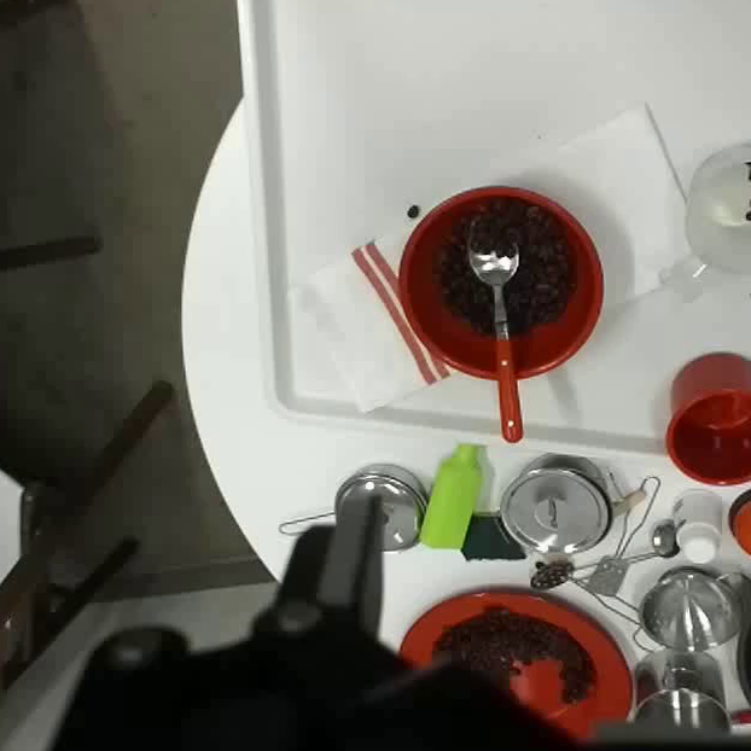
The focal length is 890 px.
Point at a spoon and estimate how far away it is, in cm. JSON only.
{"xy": [492, 257], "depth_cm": 74.1}
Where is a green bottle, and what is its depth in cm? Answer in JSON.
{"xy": [459, 478], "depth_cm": 85.5}
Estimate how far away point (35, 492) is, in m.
1.515
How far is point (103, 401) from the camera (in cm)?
194.9
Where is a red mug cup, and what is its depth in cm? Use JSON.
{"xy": [727, 436], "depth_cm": 76.2}
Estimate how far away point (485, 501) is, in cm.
89.5
